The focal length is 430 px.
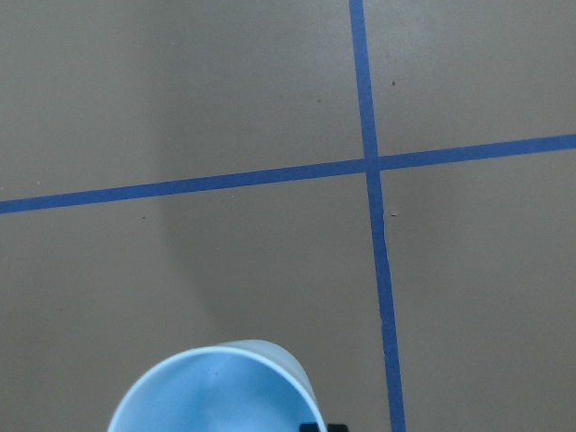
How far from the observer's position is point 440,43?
309 millimetres

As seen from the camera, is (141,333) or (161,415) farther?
(141,333)

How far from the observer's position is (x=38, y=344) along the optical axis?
338 millimetres

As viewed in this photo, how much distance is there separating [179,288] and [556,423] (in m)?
0.282

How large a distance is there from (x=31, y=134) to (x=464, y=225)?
344 millimetres

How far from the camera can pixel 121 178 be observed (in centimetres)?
33.5

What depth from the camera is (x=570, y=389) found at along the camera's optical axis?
29.0 centimetres

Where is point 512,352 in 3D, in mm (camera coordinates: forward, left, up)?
(296, -155, -95)

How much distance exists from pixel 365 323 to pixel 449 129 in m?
0.151

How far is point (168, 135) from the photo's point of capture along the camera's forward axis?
0.332m

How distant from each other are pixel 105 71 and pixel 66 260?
0.154m

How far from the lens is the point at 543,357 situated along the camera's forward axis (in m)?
0.294

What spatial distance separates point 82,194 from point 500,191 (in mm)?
314

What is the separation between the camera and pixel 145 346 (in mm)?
328

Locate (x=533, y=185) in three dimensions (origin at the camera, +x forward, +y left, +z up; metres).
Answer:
(0.299, -0.171, 0.021)

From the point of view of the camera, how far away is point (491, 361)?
29.7cm

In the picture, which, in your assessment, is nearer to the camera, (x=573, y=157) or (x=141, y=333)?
(x=573, y=157)

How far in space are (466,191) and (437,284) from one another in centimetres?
6.9

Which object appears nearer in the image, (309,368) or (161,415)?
(161,415)

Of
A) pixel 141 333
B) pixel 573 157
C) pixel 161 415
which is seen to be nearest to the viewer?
pixel 161 415

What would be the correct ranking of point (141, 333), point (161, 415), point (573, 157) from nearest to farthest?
point (161, 415) → point (573, 157) → point (141, 333)

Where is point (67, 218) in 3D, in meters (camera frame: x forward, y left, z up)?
(0.339, 0.176, -0.002)

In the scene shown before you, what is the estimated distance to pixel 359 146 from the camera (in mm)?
314
